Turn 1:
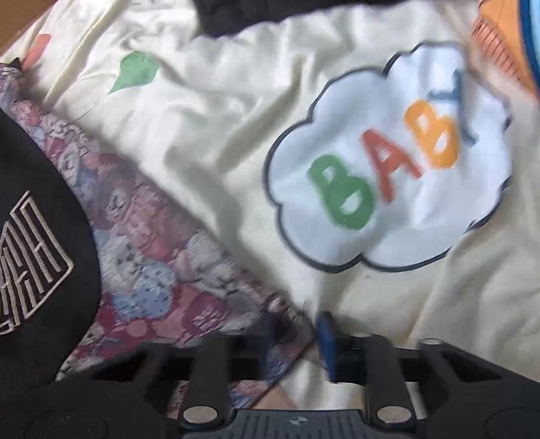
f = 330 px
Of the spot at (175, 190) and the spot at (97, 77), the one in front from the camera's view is the spot at (175, 190).
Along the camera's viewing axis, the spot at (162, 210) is 180 mm out.
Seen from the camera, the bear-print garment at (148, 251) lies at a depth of 178 mm.
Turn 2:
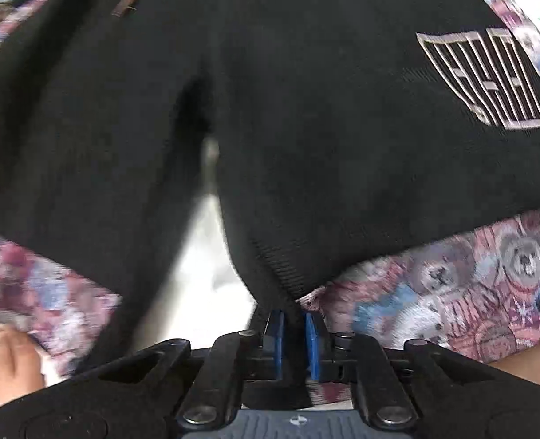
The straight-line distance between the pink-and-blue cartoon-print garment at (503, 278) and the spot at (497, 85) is 130 mm.
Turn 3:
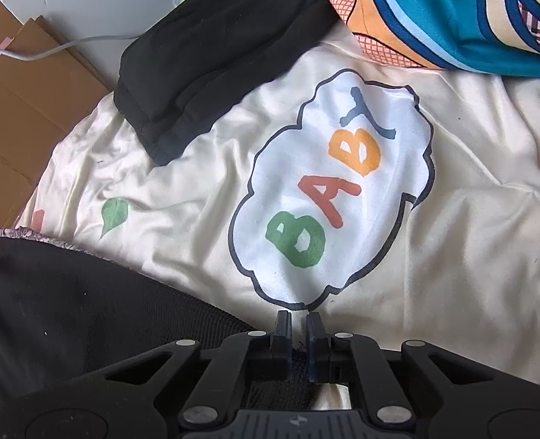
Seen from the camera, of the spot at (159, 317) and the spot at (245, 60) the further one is the spot at (245, 60).
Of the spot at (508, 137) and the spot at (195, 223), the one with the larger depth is the spot at (195, 223).
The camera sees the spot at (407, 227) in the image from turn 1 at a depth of 167 mm.
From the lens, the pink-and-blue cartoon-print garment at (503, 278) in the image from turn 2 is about 148 mm away.
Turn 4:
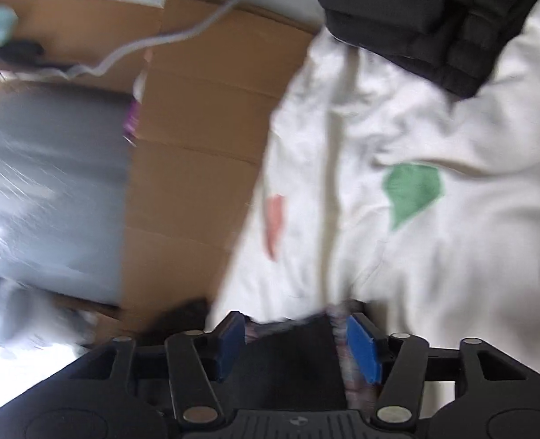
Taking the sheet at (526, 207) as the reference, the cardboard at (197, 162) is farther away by 419 mm.
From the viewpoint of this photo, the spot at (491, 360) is 68 mm away.
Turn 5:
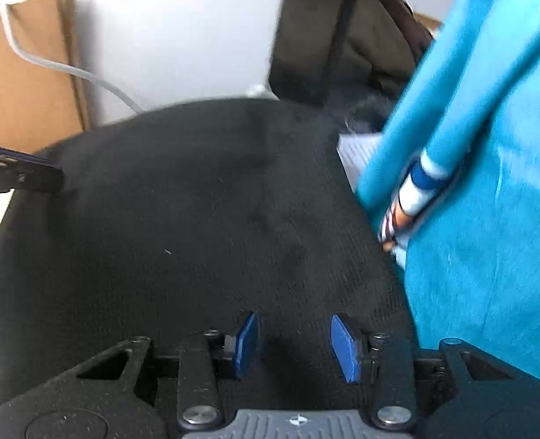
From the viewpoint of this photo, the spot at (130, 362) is 72 mm away.
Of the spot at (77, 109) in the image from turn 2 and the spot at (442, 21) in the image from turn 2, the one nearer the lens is the spot at (442, 21) in the image from turn 2.
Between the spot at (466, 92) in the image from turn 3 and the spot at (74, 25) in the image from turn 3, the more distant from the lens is the spot at (74, 25) in the image from turn 3.
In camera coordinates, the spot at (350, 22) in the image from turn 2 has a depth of 193 mm.
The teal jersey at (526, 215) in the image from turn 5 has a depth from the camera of 81 mm.
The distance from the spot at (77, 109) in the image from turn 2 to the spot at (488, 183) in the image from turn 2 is 290 mm.
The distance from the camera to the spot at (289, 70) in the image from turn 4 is 429 mm.
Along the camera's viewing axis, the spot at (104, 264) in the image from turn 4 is 722 mm out.
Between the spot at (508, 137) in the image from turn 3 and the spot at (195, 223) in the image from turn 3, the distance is 220 mm.
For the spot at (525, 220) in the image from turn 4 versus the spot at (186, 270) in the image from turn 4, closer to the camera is the spot at (525, 220) in the image from turn 4.
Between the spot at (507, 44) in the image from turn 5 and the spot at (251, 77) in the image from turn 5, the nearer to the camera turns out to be the spot at (507, 44) in the image from turn 5.
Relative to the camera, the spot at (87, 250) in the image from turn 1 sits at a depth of 183 mm.
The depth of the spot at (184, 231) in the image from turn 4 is 630 mm.
